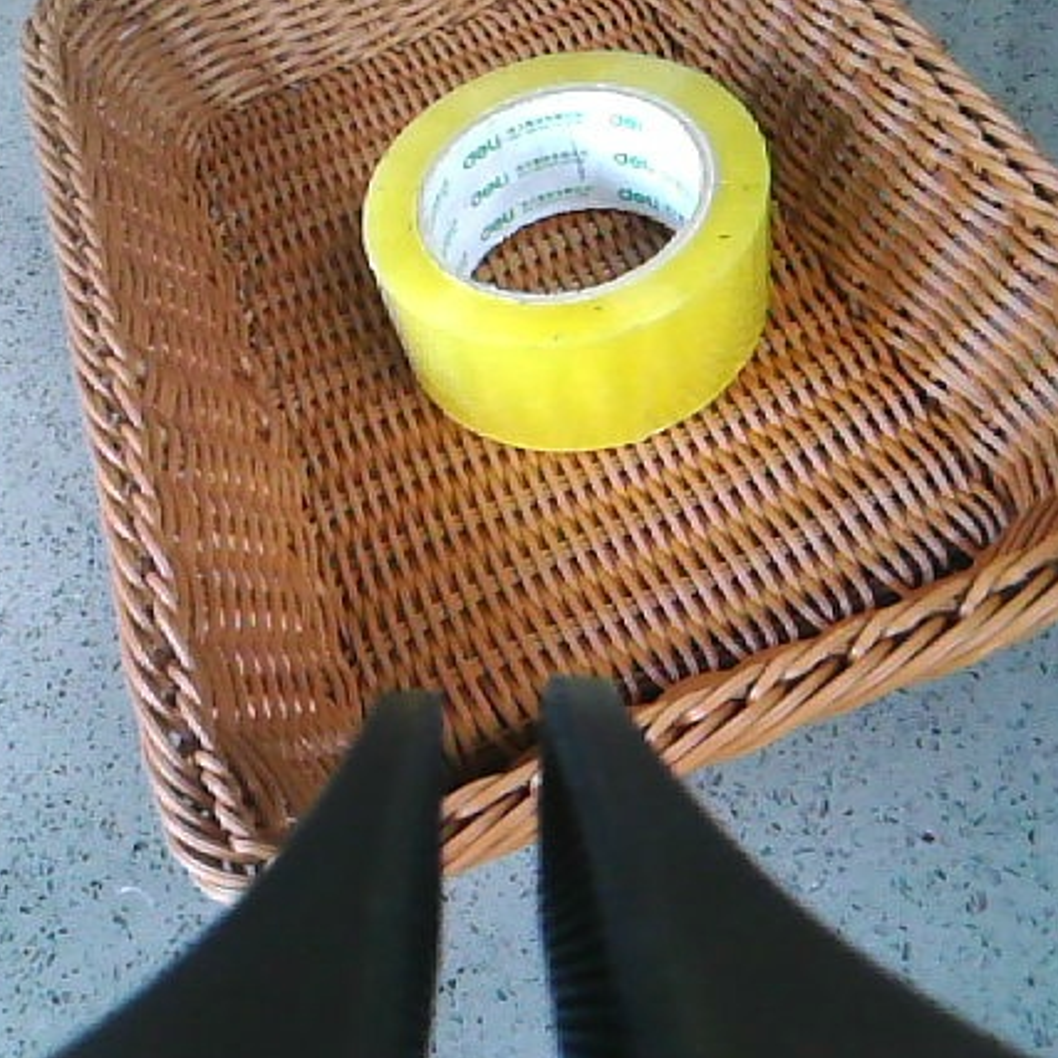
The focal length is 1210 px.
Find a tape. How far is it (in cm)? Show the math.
Location: (585, 370)
Edges: (367, 251), (766, 251)
Apparent size = 766 - 367 = 399 px
Real size ≈ 10.6 cm
Distance = focal length * real size / apparent size = 1210 * 10.6 / 399 = 32.1 cm
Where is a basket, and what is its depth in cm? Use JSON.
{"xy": [982, 422], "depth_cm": 31.2}
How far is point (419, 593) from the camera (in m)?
0.323
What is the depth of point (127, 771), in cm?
32.5
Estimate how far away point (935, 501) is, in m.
0.309
